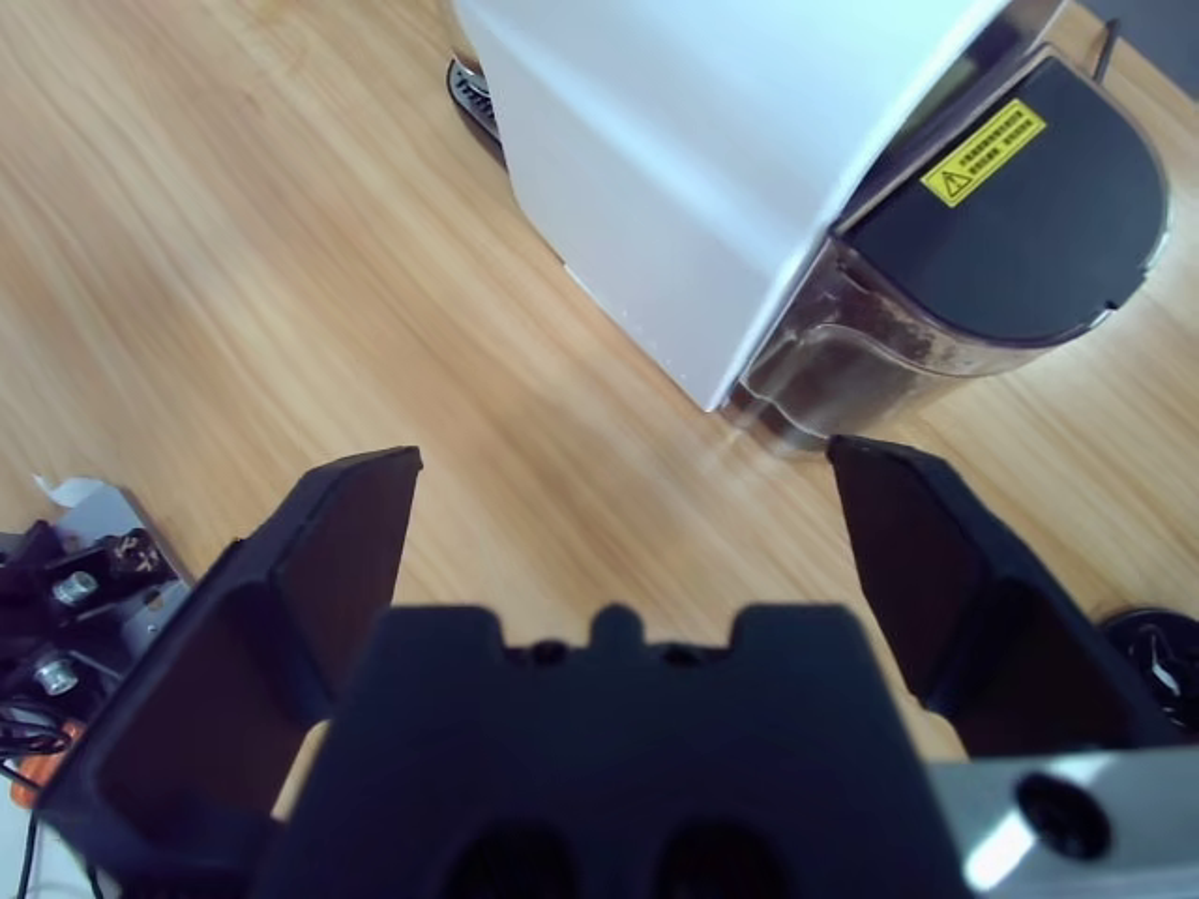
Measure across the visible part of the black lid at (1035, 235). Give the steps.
Physical size ≈ 6.5 cm
Edges: (953, 143), (1102, 311)
Size in the image = √((1102 - 953)² + (311 - 143)²) = 225 px
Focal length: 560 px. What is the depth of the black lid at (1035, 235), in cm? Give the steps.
Distance from the camera = focal length · physical size / size in the image = 560 · 6.5 / 225 = 16.2 cm
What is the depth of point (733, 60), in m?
0.145
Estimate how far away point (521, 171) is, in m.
0.294
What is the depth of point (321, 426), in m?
0.318
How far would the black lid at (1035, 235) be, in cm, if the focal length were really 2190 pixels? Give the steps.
Distance from the camera = focal length · physical size / size in the image = 2190 · 6.5 / 225 = 63.3 cm
